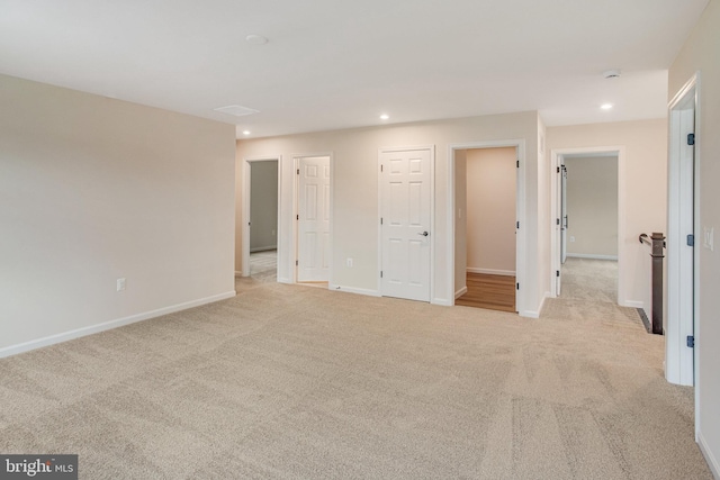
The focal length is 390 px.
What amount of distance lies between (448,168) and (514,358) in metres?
2.55

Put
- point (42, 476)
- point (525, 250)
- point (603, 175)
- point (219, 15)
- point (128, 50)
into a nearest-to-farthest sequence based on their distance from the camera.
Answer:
point (42, 476)
point (219, 15)
point (128, 50)
point (525, 250)
point (603, 175)

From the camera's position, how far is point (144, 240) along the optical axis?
4.38 m

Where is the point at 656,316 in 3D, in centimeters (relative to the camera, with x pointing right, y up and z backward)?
(302, -78, -396)

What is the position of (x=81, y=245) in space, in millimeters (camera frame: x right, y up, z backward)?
(-2733, -55, -3820)

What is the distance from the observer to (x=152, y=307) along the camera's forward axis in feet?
14.7

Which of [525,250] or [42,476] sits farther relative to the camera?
[525,250]

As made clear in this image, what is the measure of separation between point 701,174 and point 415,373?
2.19 m

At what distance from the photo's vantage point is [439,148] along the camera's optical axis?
5.03 m

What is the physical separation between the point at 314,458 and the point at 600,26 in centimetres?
300

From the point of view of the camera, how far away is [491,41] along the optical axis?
8.55 feet

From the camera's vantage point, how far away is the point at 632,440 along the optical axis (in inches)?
83.7

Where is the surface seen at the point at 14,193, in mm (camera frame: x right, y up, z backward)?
(-2966, 395, -3336)

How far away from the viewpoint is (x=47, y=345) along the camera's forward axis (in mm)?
3553

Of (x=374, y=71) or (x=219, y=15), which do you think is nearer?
(x=219, y=15)

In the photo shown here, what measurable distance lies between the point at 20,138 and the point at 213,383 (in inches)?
108

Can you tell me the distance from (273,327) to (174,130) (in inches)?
104

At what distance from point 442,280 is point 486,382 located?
2301 mm

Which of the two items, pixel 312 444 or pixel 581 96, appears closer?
pixel 312 444

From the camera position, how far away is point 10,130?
3.30 metres

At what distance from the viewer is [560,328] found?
13.6 feet

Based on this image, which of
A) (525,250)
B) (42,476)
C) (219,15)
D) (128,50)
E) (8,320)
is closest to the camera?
(42,476)

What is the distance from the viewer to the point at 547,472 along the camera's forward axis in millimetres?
1863
